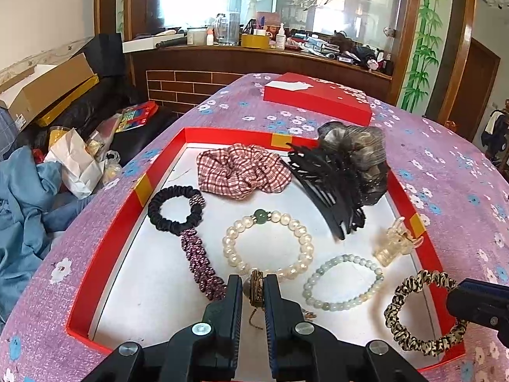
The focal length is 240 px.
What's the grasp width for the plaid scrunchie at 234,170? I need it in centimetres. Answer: The plaid scrunchie at 234,170: about 8 centimetres.
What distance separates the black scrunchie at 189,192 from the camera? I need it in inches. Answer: Approximately 9 inches.
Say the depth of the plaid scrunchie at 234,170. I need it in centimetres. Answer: It's 21 centimetres away.
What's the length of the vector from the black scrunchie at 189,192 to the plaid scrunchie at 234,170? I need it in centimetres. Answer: That's roughly 5 centimetres.
